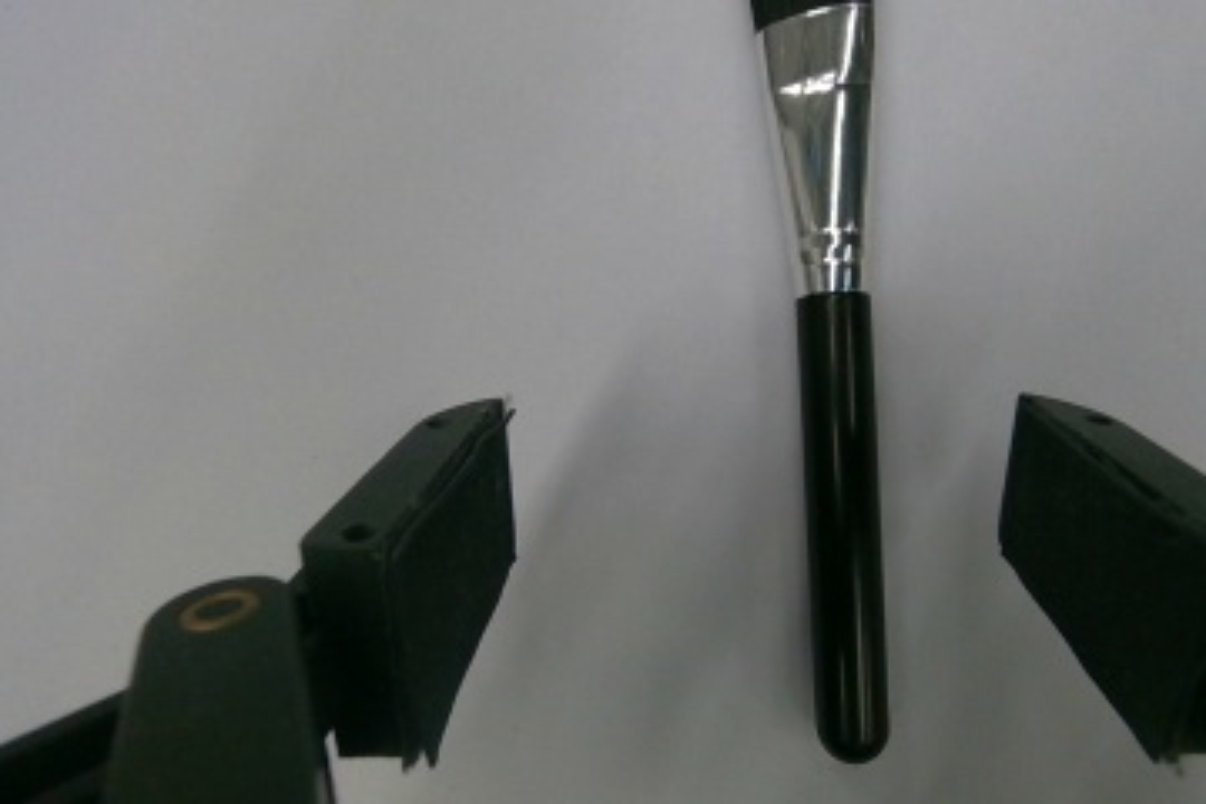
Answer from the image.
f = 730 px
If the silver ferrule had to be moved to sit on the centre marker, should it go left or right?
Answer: left
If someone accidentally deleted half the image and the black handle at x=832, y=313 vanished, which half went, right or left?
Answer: right
